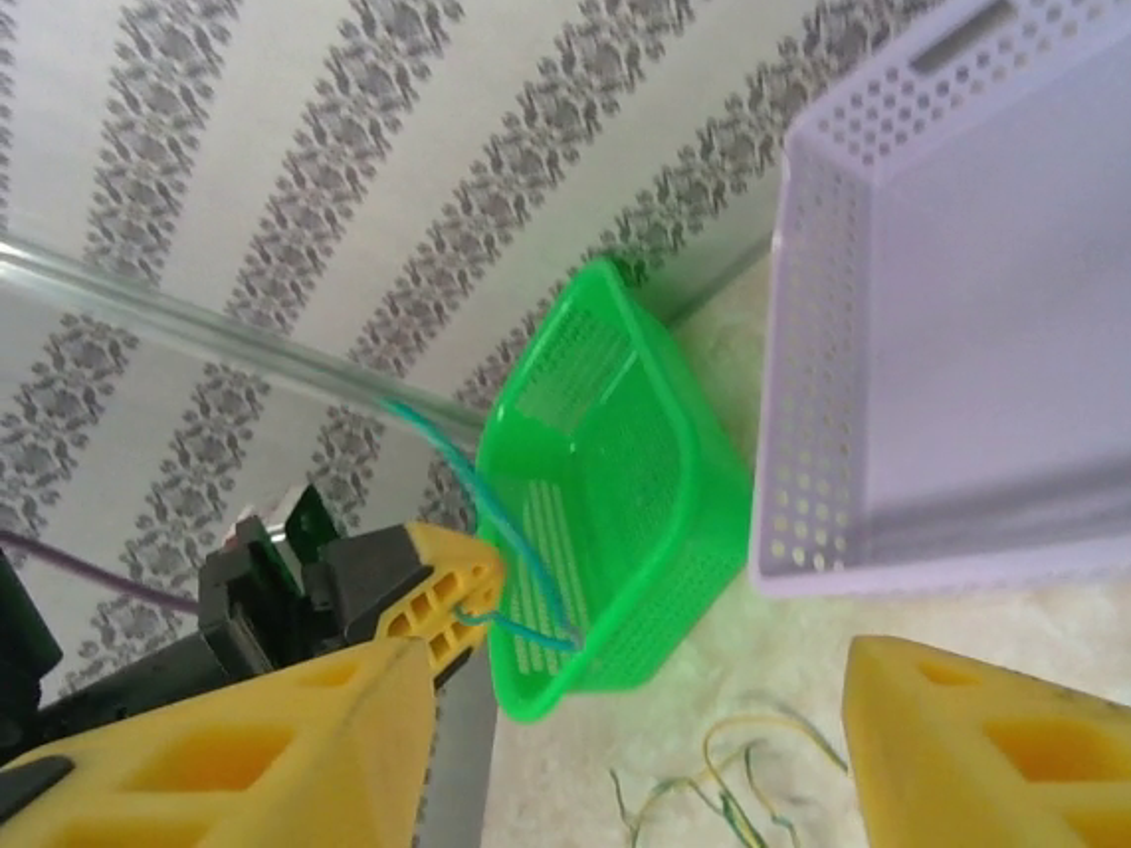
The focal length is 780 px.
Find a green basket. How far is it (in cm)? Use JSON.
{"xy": [609, 456], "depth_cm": 77.4}
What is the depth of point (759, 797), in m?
0.461
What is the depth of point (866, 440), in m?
0.487
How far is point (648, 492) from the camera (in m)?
0.685
